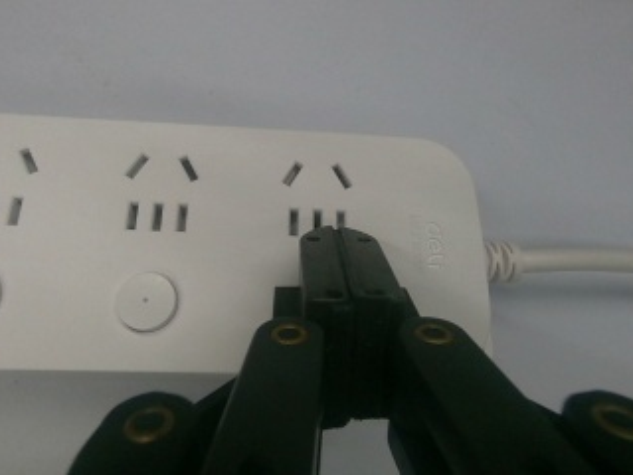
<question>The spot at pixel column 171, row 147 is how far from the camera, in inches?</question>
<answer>4.6in.</answer>
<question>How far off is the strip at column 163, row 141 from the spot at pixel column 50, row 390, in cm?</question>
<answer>7.9cm.</answer>
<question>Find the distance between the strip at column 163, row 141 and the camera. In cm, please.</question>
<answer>11.6cm.</answer>
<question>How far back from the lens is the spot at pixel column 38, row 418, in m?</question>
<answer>0.116m.</answer>
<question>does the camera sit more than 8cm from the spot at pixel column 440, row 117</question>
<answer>Yep.</answer>
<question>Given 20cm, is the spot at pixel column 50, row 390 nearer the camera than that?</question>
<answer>Yep.</answer>
